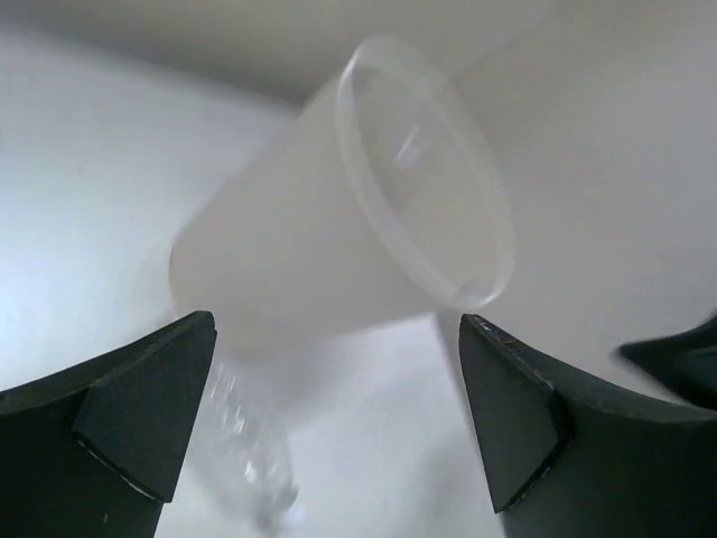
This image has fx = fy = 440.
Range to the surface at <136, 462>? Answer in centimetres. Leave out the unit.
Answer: 9.8
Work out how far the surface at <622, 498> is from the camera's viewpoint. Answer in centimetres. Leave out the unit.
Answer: 6.2
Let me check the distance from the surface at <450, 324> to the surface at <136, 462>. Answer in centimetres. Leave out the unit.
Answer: 67.2
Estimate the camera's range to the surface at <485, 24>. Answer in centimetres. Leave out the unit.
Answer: 62.9
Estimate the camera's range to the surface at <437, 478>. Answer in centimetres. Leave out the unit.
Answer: 58.2
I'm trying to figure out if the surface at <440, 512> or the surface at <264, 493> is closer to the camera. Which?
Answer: surface at <264, 493>
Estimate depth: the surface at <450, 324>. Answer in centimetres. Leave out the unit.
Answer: 73.3
